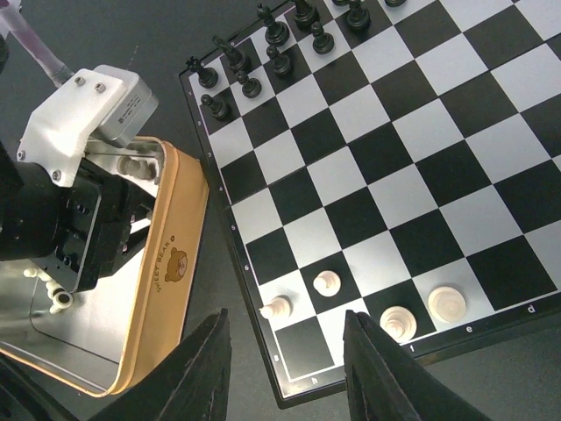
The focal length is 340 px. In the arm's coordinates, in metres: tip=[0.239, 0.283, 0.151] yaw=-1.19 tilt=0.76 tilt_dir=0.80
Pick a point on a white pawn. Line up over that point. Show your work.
White pawn: at (328, 281)
Where the gripper would land: (359, 308)
Error right in the picture ≈ -0.017 m
Error up in the picture ≈ 0.017 m
Picture right, in the arm's axes = (cos(yaw), sin(yaw)) = (cos(-1.19), sin(-1.19)) = (0.372, -0.928)
Picture up, in the arm's axes = (-sin(yaw), cos(yaw)) = (0.928, 0.372)
Move = error right · picture right + error up · picture up = -0.017 · (0.372, -0.928) + 0.017 · (0.928, 0.372) = (0.009, 0.022) m
Goal = tip + move = (0.239, 0.283) + (0.009, 0.022) = (0.248, 0.305) m
Length of the move = √(0.009² + 0.022²) = 0.024 m
Lined up before the move (within 0.02 m)? 0.024 ≥ 0.02, so no
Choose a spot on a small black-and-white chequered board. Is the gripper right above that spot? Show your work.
Small black-and-white chequered board: at (394, 166)
Where the gripper would land: (359, 308)
Error right in the picture ≈ 0.026 m
Error up in the picture ≈ 0.087 m
Picture right, in the arm's axes = (cos(yaw), sin(yaw)) = (cos(-1.19), sin(-1.19)) = (0.372, -0.928)
Picture up, in the arm's axes = (-sin(yaw), cos(yaw)) = (0.928, 0.372)
Move = error right · picture right + error up · picture up = 0.026 · (0.372, -0.928) + 0.087 · (0.928, 0.372) = (0.090, 0.008) m
Goal = tip + move = (0.239, 0.283) + (0.090, 0.008) = (0.329, 0.291) m
Length of the move = √(0.090² + 0.008²) = 0.090 m
Lined up (within 0.02 m)? 0.090 ≥ 0.02, so no
